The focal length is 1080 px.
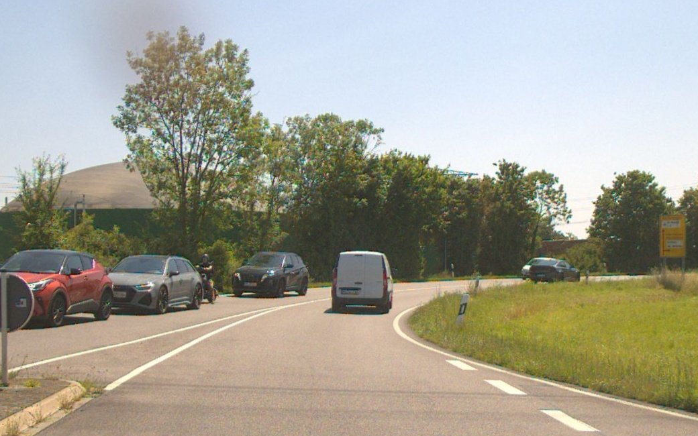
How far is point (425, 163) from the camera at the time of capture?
6847cm

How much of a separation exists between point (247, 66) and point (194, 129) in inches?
187

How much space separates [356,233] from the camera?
61.7 metres

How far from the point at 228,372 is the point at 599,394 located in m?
4.92

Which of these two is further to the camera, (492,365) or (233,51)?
(233,51)

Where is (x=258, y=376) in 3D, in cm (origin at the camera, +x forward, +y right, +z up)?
(1433, -121, -201)

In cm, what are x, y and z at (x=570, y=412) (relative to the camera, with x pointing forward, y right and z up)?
(1183, 243, -204)

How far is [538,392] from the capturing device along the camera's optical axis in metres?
13.4

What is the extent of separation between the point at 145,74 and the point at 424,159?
26.2 meters

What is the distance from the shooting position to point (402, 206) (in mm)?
65512

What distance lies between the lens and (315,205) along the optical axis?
2284 inches

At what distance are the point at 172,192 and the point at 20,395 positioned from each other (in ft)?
123

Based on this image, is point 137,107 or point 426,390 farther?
point 137,107

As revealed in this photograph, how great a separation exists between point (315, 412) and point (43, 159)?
2510 centimetres

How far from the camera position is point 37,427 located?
966 centimetres

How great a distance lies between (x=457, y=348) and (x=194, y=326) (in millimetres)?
6677

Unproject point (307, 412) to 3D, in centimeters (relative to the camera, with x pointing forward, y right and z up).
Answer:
(1115, -43, -192)

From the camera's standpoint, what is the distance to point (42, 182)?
114 feet

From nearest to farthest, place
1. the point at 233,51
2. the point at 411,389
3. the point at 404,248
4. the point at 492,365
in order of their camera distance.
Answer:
the point at 411,389 → the point at 492,365 → the point at 233,51 → the point at 404,248

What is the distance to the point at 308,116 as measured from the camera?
58887 millimetres

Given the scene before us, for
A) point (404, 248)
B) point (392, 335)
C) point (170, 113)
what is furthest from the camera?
point (404, 248)

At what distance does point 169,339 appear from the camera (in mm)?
19931
